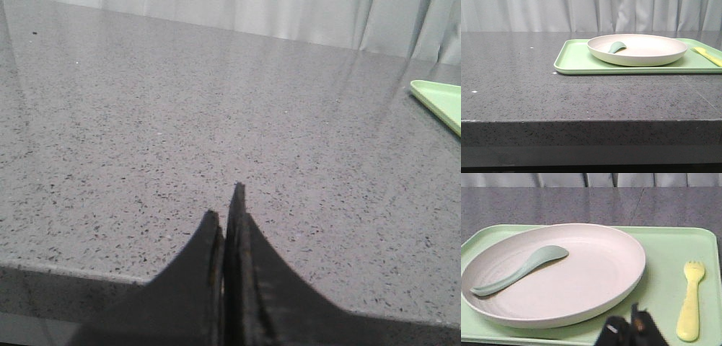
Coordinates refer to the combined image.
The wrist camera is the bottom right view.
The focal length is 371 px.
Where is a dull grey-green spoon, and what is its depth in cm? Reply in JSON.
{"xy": [520, 269], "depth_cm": 48.9}
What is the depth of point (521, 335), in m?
0.390
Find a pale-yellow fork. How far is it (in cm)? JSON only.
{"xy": [692, 299], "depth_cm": 41.9}
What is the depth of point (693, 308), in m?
0.404
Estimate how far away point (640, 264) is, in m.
0.454
